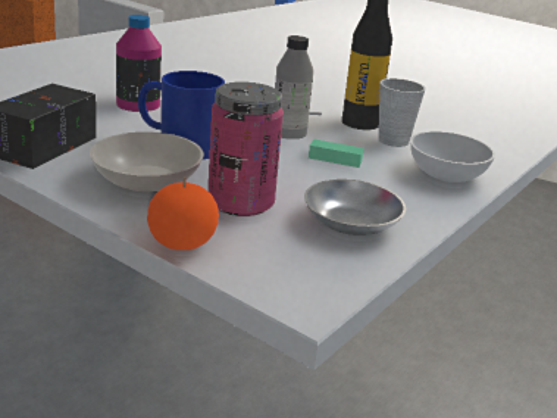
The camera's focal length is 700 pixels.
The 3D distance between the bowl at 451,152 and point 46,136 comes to 0.531m.
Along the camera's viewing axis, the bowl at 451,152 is 0.967m out.
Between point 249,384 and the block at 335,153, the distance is 1.096m.
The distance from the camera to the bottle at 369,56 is 1.009m.
